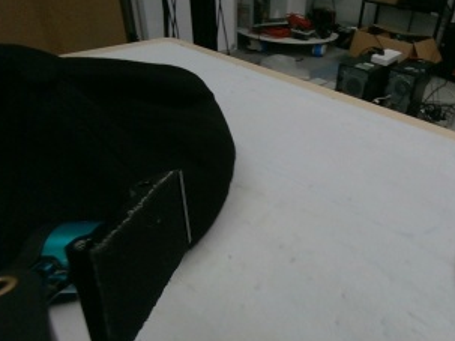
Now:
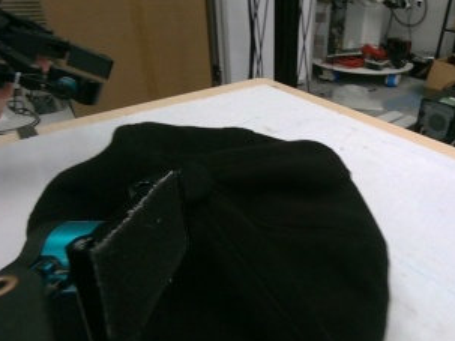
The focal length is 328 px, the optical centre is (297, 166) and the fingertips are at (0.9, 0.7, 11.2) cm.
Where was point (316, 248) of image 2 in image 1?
[164, 135]
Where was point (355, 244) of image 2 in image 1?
[197, 132]
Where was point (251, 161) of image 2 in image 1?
[104, 67]
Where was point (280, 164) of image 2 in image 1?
[132, 71]
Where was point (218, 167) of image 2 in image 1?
[68, 66]
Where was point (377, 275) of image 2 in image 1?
[220, 158]
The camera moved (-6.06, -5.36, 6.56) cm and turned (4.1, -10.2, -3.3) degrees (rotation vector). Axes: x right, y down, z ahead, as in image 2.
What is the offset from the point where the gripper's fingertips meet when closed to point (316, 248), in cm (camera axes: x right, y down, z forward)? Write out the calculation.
Same point in image 1: (164, 135)
Lens distortion: small
With the camera's turn undone = (164, 135) rotated by (-4.1, 10.2, 3.3) degrees = (230, 154)
Disparity in y = 154 - 248 = -94 px
Pixels from centre = 154 - 166 = -12 px
Depth = (focal length * move down - pixels from centre * move ahead) / disparity = (328 * (-5.36) - (-12) * 6.56) / (-94) = (-1758.08 - (-78.72)) / (-94) = -1679.36 / (-94) = 17.9 cm
Right of the camera = (x - centre x) * depth / focal length = (316 - 297) * 17.9 / 328 = 1.0 cm
Down from the camera = (y - centre y) * depth / focal length = (248 - 166) * 17.9 / 328 = 4.5 cm
Offset = (right, down, depth) - fingertips = (1.0, 4.5, 17.9) - (0.9, 0.7, 11.2) = (0.1, 3.8, 6.7) cm
Between the fingers? no
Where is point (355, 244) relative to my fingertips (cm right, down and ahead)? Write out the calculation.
Same point in image 1: (197, 132)
Lens distortion: small
With the camera's turn undone = (197, 132) rotated by (-4.1, 10.2, 3.3) degrees = (260, 153)
Disparity in x = 260 - 355 = -95 px
Pixels from centre = 260 - 297 = -37 px
Depth = (focal length * move right - pixels from centre * move ahead) / disparity = (328 * (-6.06) - (-37) * 6.56) / (-95) = (-1987.68 - (-242.72)) / (-95) = -1744.96 / (-95) = 18.4 cm
Right of the camera = (x - centre x) * depth / focal length = (355 - 297) * 18.4 / 328 = 3.3 cm
Down from the camera = (y - centre y) * depth / focal length = (244 - 166) * 18.4 / 328 = 4.4 cm
Offset = (right, down, depth) - fingertips = (3.3, 4.4, 18.4) - (0.9, 0.7, 11.2) = (2.4, 3.7, 7.2) cm
Between the fingers? no
